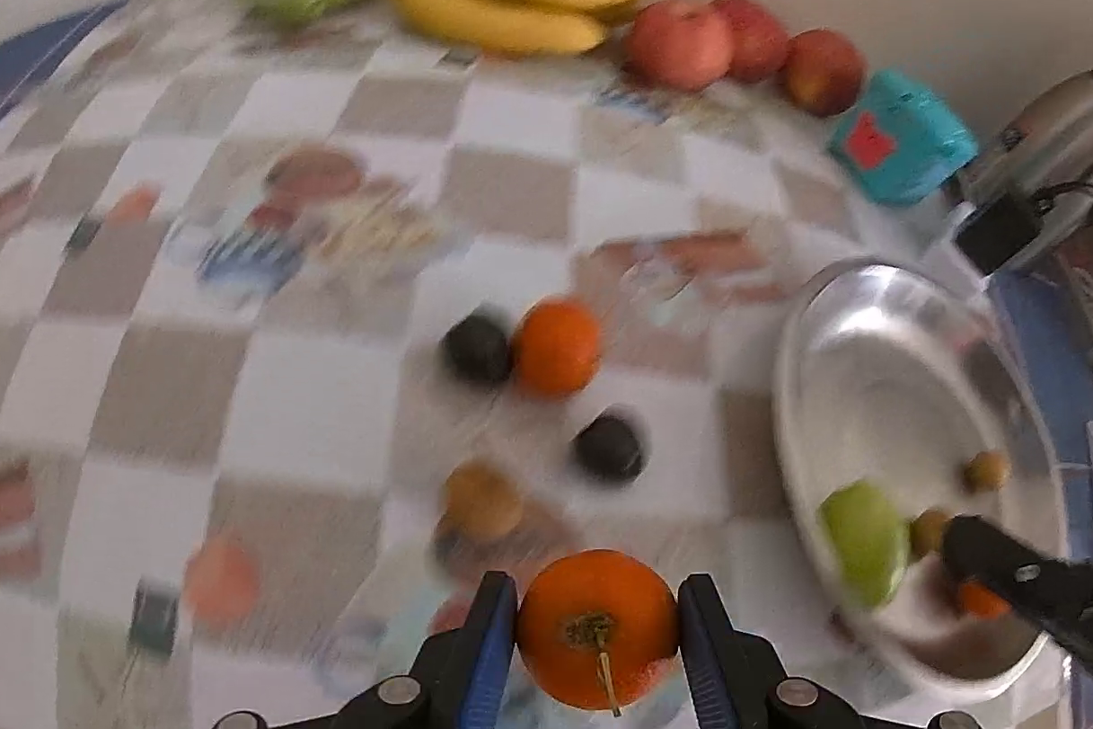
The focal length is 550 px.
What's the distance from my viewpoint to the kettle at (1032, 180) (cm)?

34.3 cm

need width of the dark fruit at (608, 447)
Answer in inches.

1.0 in

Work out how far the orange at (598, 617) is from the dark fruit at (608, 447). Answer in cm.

9.7 cm

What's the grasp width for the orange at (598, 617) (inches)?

1.3 in

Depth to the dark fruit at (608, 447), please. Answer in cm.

19.4 cm

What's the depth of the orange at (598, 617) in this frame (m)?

0.103 m

